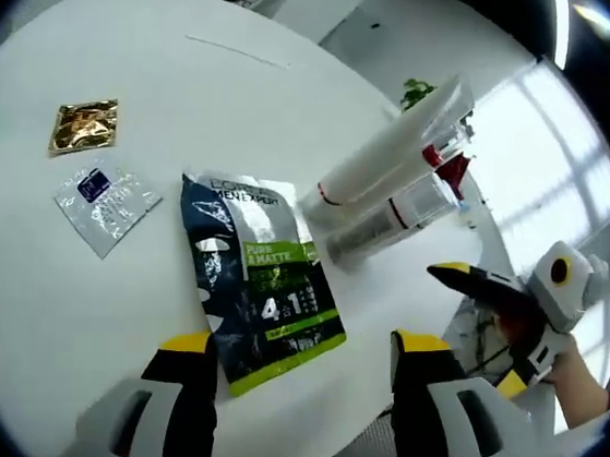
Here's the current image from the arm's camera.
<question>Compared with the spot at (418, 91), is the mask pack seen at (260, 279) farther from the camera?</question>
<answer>nope</answer>
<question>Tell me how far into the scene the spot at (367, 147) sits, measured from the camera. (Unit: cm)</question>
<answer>~16.9 cm</answer>
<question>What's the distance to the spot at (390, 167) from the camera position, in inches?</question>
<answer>~6.9 in</answer>
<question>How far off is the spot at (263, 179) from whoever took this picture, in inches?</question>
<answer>~8.5 in</answer>
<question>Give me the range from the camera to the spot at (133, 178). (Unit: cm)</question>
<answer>~13.3 cm</answer>
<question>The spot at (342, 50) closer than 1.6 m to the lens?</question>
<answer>nope</answer>
